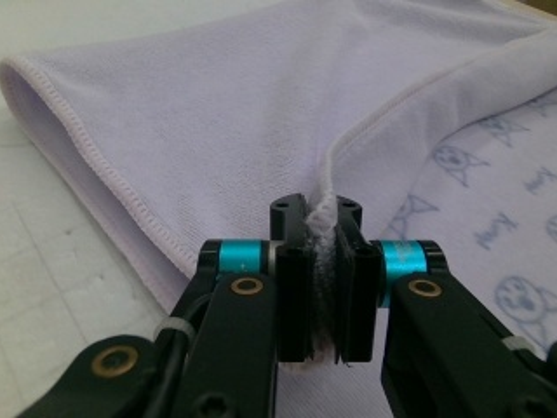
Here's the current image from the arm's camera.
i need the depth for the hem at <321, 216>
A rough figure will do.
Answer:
Its depth is about 0.10 metres.
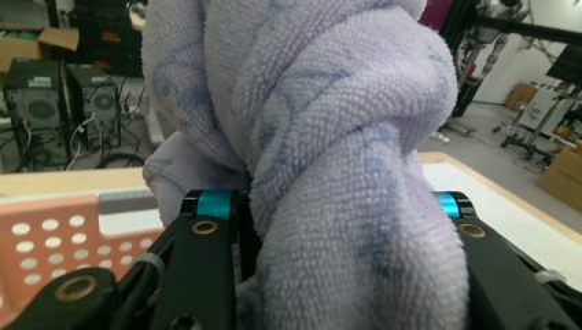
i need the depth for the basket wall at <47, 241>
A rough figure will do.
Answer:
Its depth is about 0.21 metres.
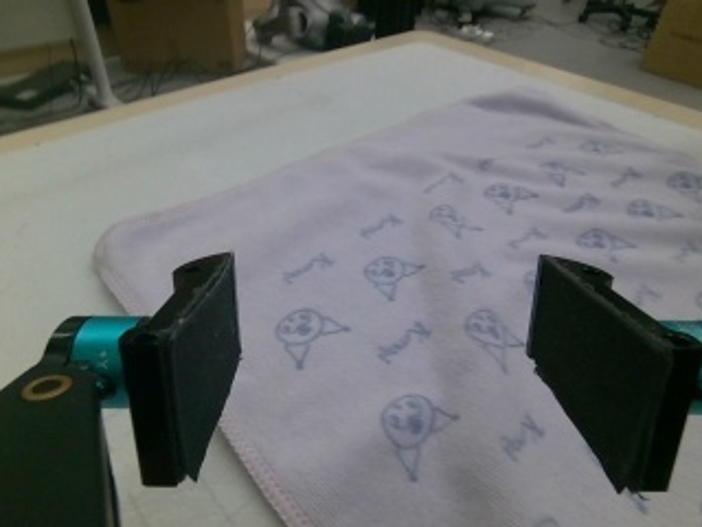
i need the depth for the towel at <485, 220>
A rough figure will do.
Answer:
Its depth is about 0.27 metres.
